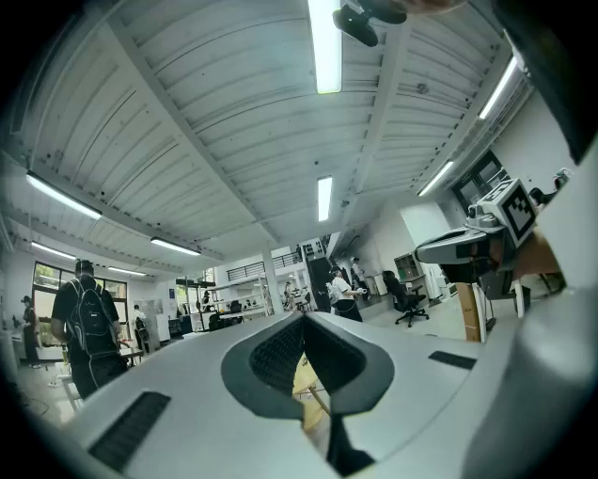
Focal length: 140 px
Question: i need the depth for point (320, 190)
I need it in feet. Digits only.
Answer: 6.3

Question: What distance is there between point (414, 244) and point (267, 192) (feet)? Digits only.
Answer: 11.3

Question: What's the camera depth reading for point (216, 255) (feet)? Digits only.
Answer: 13.1

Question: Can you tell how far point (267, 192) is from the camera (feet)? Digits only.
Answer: 7.5

